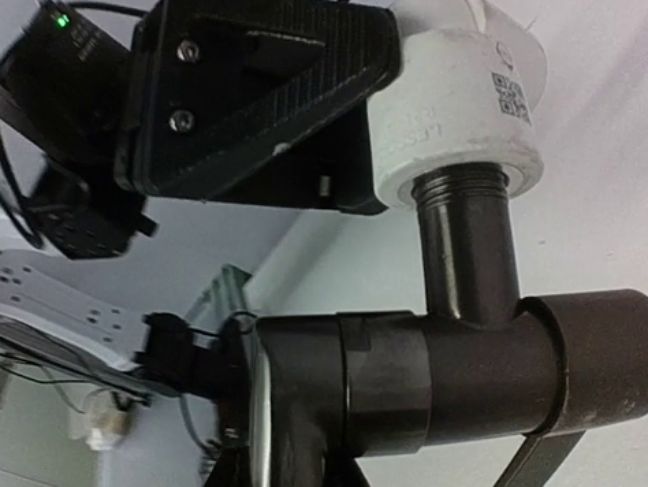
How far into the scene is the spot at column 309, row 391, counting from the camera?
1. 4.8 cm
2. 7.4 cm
2
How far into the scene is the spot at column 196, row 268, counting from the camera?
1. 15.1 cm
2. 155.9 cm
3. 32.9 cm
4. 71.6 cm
4
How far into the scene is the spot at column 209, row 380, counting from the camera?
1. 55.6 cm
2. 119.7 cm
1
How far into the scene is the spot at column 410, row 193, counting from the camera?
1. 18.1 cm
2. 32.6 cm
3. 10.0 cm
3
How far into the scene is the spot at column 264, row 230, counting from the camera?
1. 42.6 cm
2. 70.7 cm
2
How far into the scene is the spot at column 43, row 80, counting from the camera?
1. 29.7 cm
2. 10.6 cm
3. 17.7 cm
3
